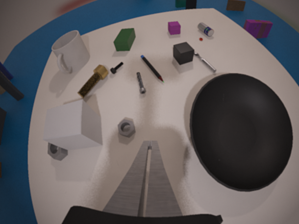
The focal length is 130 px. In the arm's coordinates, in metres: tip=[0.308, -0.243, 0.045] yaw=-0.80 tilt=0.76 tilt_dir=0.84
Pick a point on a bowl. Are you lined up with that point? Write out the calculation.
Bowl: pixel (240, 132)
Where the gripper would land, going straight down: (153, 147)
Gap right in the picture ≈ 0.150 m
Gap up in the picture ≈ 0.010 m
Picture right, in the arm's axes = (cos(yaw), sin(yaw)) = (cos(-0.80), sin(-0.80)) = (0.697, -0.717)
Picture up, in the arm's axes = (-sin(yaw), cos(yaw)) = (0.717, 0.697)
Move = gap right × picture right + gap up × picture up = 0.150 × (0.697, -0.717) + 0.010 × (0.717, 0.697) = (0.112, -0.101) m
Target = tip + move = (0.308, -0.243) + (0.112, -0.101) = (0.420, -0.344) m
Length of the move = √(0.112² + (-0.101)²) = 0.151 m
Lined up (within 0.02 m)? 0.151 ≥ 0.02, so no
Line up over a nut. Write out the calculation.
Nut: pixel (123, 125)
Where the gripper would land, going straight down: (153, 147)
Gap right in the picture ≈ -0.050 m
Gap up in the picture ≈ 0.036 m
Picture right, in the arm's axes = (cos(yaw), sin(yaw)) = (cos(-0.80), sin(-0.80)) = (0.697, -0.717)
Picture up, in the arm's axes = (-sin(yaw), cos(yaw)) = (0.717, 0.697)
Move = gap right × picture right + gap up × picture up = -0.050 × (0.697, -0.717) + 0.036 × (0.717, 0.697) = (-0.009, 0.061) m
Target = tip + move = (0.308, -0.243) + (-0.009, 0.061) = (0.299, -0.182) m
Length of the move = √((-0.009)² + 0.061²) = 0.062 m
Lined up before the move (within 0.02 m)? 0.062 ≥ 0.02, so no
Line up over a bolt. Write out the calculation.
Bolt: pixel (142, 89)
Where the gripper would land, going straight down: (153, 147)
Gap right in the picture ≈ -0.020 m
Gap up in the picture ≈ 0.104 m
Picture right, in the arm's axes = (cos(yaw), sin(yaw)) = (cos(-0.80), sin(-0.80)) = (0.697, -0.717)
Picture up, in the arm's axes = (-sin(yaw), cos(yaw)) = (0.717, 0.697)
Move = gap right × picture right + gap up × picture up = -0.020 × (0.697, -0.717) + 0.104 × (0.717, 0.697) = (0.061, 0.087) m
Target = tip + move = (0.308, -0.243) + (0.061, 0.087) = (0.369, -0.156) m
Length of the move = √(0.061² + 0.087²) = 0.106 m
Lined up before the move (within 0.02 m)? 0.106 ≥ 0.02, so no
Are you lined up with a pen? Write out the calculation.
Pen: pixel (152, 68)
Where the gripper would land, going straight down: (153, 147)
Gap right in the picture ≈ -0.004 m
Gap up in the picture ≈ 0.160 m
Picture right, in the arm's axes = (cos(yaw), sin(yaw)) = (cos(-0.80), sin(-0.80)) = (0.697, -0.717)
Picture up, in the arm's axes = (-sin(yaw), cos(yaw)) = (0.717, 0.697)
Move = gap right × picture right + gap up × picture up = -0.004 × (0.697, -0.717) + 0.160 × (0.717, 0.697) = (0.112, 0.114) m
Target = tip + move = (0.308, -0.243) + (0.112, 0.114) = (0.420, -0.129) m
Length of the move = √(0.112² + 0.114²) = 0.160 m
Lined up (within 0.02 m)? 0.160 ≥ 0.02, so no
